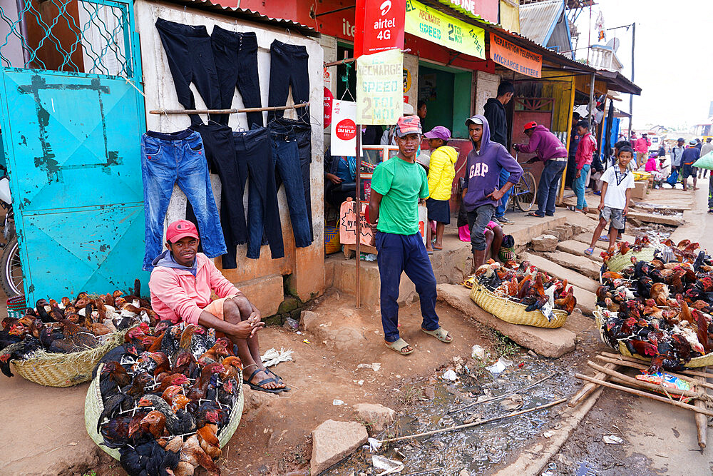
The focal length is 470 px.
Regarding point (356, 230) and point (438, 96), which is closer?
point (356, 230)

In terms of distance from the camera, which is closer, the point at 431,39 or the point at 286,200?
the point at 286,200

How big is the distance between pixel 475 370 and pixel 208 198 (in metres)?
3.10

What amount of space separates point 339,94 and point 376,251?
2952 mm

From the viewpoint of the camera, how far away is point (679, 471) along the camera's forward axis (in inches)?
127

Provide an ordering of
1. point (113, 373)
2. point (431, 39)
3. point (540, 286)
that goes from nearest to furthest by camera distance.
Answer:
point (113, 373) < point (540, 286) < point (431, 39)

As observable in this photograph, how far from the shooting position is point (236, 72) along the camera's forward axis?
15.4ft

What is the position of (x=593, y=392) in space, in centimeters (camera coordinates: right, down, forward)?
(209, 136, 418)

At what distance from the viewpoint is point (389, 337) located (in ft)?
15.7

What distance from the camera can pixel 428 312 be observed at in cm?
496

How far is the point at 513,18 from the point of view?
39.0 ft

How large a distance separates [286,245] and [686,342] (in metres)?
4.06

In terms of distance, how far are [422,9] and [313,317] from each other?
423 cm

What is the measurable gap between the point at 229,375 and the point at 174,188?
2041 millimetres

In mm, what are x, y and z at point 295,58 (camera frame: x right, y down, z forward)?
(-665, -1952, 5168)

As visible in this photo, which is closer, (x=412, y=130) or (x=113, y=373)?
(x=113, y=373)

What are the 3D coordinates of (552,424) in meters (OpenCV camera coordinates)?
(1.57, 1.50, 3.79)

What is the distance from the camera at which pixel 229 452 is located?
318 centimetres

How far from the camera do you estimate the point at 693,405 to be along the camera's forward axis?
3820 mm

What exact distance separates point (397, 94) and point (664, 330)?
340 cm

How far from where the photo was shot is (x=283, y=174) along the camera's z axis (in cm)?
520

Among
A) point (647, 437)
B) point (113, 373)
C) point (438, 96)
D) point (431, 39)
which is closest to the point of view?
point (113, 373)

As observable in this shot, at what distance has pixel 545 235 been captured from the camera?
8641mm
